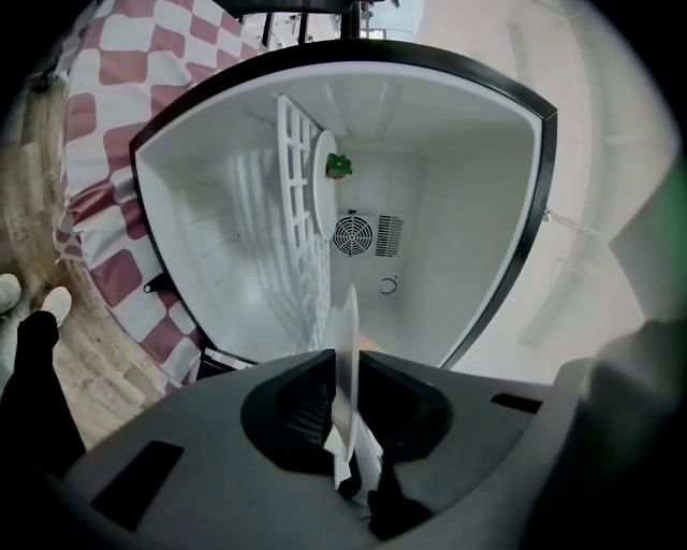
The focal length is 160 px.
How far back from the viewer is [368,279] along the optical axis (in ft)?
1.230

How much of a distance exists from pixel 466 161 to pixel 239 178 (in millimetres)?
392

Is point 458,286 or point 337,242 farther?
point 337,242

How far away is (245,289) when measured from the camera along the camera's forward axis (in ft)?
1.173

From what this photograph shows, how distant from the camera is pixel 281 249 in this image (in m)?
0.364

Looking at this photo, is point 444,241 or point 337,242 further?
point 337,242

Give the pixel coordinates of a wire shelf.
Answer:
(295,236)

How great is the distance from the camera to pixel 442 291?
0.202m

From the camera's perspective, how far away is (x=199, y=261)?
224 millimetres

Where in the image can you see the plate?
(346, 344)

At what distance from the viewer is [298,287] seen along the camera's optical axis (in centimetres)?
17.2

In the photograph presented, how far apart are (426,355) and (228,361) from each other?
0.370 meters

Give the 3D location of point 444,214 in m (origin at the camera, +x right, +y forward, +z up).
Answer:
(0.142, 0.197, 0.082)

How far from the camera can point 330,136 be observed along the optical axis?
17.7cm

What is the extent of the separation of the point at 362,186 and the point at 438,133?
159 millimetres

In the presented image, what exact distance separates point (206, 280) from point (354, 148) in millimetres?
351

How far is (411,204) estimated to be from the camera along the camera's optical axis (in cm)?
27.7

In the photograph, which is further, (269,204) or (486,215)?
(269,204)

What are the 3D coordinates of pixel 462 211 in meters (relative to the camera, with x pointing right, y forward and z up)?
(0.140, 0.159, 0.073)
